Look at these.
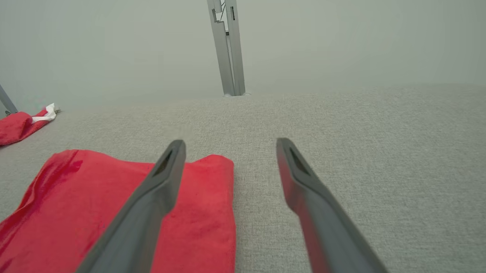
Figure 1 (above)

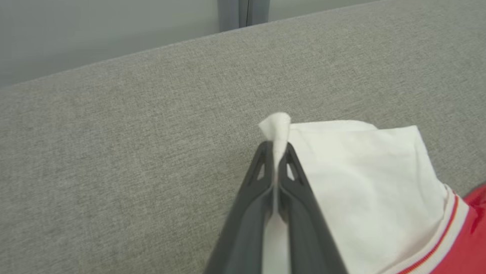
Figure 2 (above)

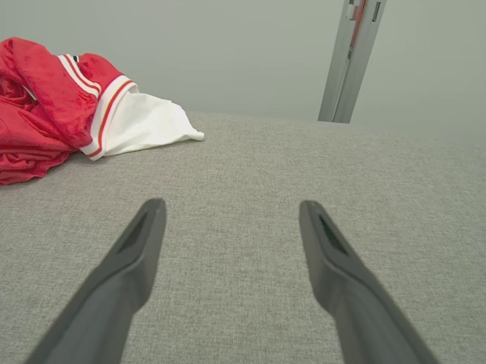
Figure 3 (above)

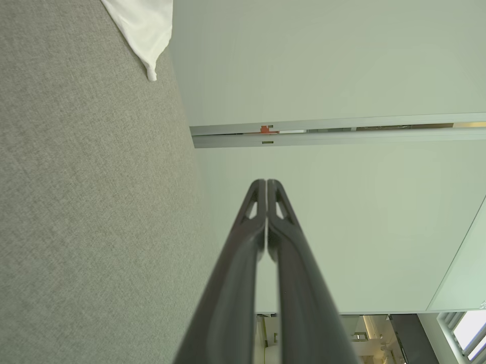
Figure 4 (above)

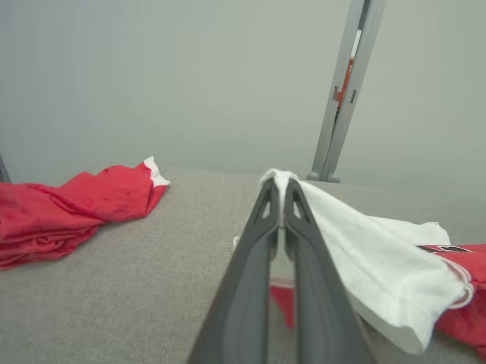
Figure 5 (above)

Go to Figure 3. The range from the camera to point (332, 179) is 0.32 m.
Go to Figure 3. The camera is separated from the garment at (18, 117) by 0.27 m.
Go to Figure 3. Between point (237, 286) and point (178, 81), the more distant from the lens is point (178, 81).
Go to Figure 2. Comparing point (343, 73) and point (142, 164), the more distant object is point (343, 73).
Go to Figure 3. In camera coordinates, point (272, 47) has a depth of 0.69 m.
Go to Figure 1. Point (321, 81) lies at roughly 0.71 m from the camera.
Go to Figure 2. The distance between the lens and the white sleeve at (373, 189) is 0.14 m.
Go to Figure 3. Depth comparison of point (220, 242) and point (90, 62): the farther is point (90, 62).
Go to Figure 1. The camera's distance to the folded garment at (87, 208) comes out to 0.19 m.
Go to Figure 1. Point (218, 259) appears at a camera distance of 0.17 m.
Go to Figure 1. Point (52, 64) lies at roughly 0.76 m from the camera.
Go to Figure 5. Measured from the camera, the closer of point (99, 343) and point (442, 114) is point (99, 343).
